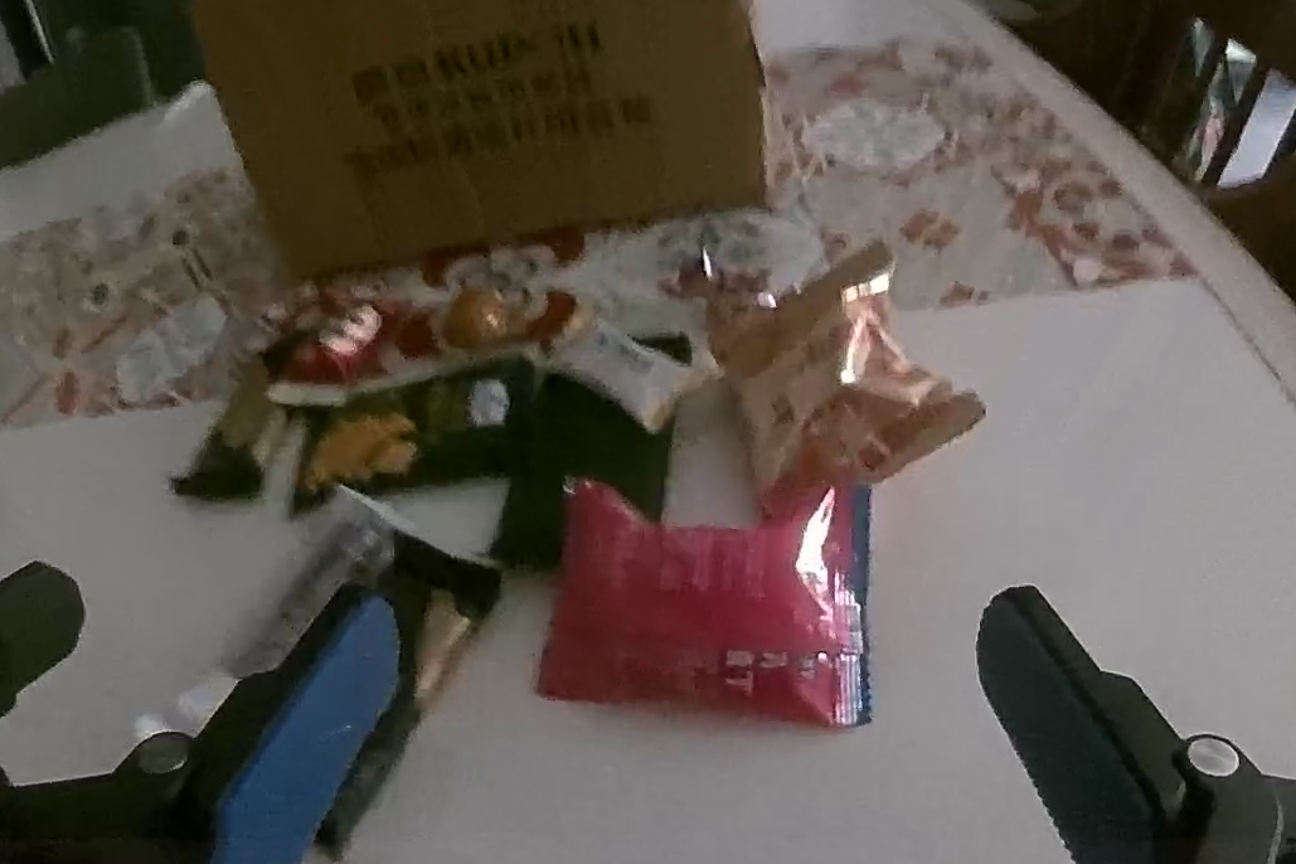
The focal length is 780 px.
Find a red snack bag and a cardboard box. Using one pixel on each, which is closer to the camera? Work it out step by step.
Red snack bag: at (750, 622), depth: about 16.8 cm
Cardboard box: at (511, 59), depth: about 28.0 cm
Comparison: 16.8 < 28.0
Closer: red snack bag
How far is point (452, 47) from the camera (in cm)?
27.4
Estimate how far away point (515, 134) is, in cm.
30.2
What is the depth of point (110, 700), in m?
0.182
